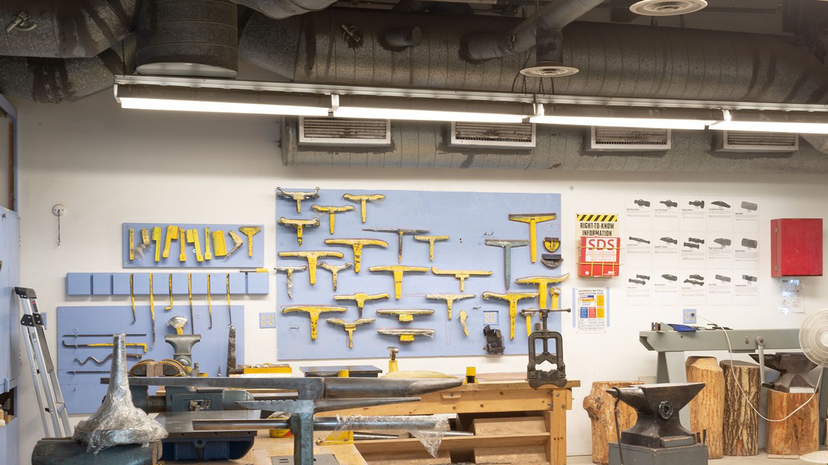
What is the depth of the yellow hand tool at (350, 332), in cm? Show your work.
Edges: (326, 321), (374, 321)
Real size across the line of sight: about 36.3 cm
Size in the image = 374 - 326 = 48 px
Focal length: about 960 px
Distance = focal length * real size / size in the image = 960 * 36.3 / 48 = 726.0 cm
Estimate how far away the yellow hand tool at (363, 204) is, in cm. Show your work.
Edges: (342, 197), (385, 197)
Real size across the line of sight: about 32.6 cm
Size in the image = 385 - 342 = 43 px
Distance = focal length * real size / size in the image = 960 * 32.6 / 43 = 727.8 cm
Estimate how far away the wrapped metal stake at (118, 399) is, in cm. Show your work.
Edges: (114, 336), (160, 440)
Real size across the line of sight: about 21.4 cm
Size in the image = sqrt((160 - 114)^2 + (440 - 336)^2) = 114 px
Distance = focal length * real size / size in the image = 960 * 21.4 / 114 = 180.2 cm
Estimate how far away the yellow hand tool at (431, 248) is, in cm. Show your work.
Edges: (413, 237), (449, 237)
Real size across the line of sight: about 27.5 cm
Size in the image = 449 - 413 = 36 px
Distance = focal length * real size / size in the image = 960 * 27.5 / 36 = 733.3 cm
